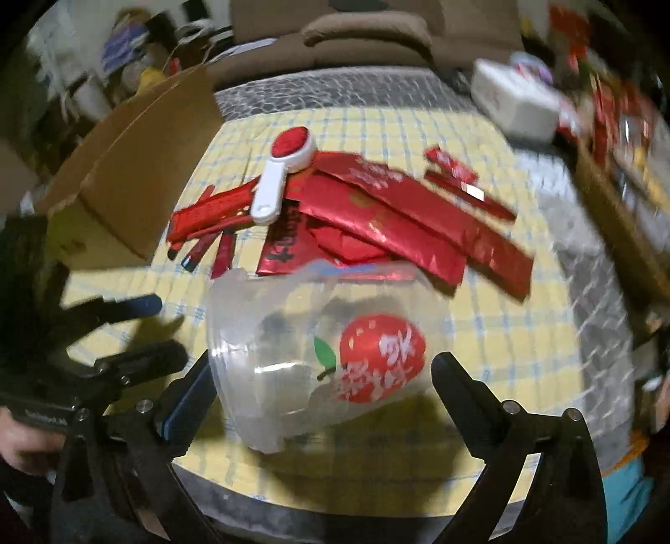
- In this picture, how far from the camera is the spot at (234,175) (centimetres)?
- 32.0 cm
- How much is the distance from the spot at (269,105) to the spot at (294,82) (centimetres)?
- 13.3 cm
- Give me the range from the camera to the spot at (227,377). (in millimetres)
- 91 mm
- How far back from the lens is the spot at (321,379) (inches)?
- 3.9 in
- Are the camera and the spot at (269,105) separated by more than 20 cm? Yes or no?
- yes
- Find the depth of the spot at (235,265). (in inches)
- 9.9 in
